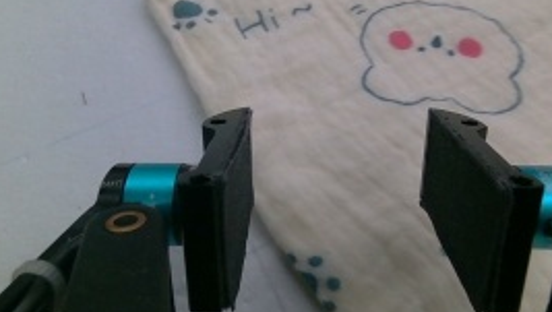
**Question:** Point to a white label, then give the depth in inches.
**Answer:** I don't see the white label anywhere in the frame.

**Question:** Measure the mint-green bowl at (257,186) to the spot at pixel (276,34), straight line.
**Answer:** I can't spot any mint-green bowl.

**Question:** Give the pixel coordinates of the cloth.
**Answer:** (435,83)

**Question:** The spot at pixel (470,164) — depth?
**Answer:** Close to 3.2 inches.

